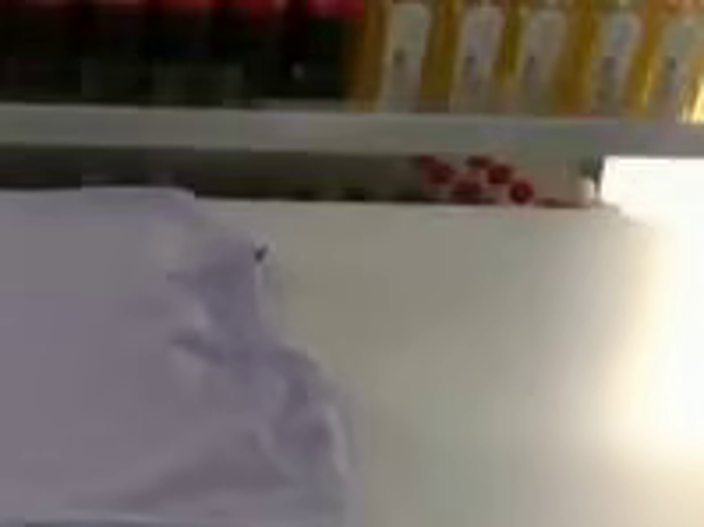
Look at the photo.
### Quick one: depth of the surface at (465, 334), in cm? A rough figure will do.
54 cm

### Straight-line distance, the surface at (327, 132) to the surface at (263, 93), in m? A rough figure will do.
0.08 m

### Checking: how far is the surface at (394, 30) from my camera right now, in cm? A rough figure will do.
124 cm

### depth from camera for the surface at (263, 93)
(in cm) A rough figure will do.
123 cm

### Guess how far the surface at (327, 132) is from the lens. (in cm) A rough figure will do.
124 cm

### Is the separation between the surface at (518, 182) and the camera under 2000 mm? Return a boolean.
true

